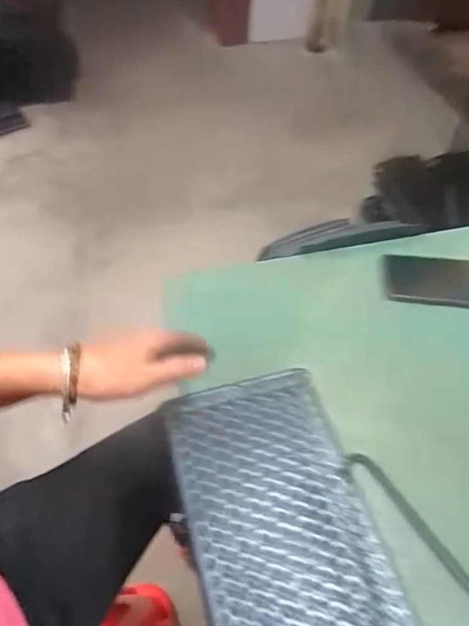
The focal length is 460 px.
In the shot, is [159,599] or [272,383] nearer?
[272,383]

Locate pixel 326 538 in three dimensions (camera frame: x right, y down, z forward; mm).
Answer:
(70, 174, 368)

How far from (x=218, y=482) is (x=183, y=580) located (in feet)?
2.375

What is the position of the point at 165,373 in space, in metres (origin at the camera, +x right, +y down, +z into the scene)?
(-0.057, 0.049, 0.379)

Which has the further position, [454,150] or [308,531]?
[454,150]

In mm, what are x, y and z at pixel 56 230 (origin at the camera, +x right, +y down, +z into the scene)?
(-632, -295, 1588)

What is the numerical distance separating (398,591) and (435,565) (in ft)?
0.352

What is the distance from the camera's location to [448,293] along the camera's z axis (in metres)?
0.609

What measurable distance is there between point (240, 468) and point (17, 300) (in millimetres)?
1266

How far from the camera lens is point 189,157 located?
180.6 cm

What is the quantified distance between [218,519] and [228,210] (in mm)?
1391

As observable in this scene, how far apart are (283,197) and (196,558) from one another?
1.480m

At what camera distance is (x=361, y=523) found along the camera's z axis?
14.79 inches

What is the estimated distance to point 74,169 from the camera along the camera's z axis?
1.670 meters

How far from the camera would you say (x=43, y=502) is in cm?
51.3

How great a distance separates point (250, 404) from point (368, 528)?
0.437ft

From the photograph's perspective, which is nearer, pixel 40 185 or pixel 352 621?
pixel 352 621

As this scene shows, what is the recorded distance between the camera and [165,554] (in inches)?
38.29

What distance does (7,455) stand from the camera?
2.966 feet

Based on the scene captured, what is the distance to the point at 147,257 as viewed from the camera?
1583 mm

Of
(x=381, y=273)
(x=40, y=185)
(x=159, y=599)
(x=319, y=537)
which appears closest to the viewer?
(x=319, y=537)

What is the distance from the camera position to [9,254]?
1508 millimetres

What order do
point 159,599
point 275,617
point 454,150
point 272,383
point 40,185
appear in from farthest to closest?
point 40,185, point 454,150, point 159,599, point 272,383, point 275,617
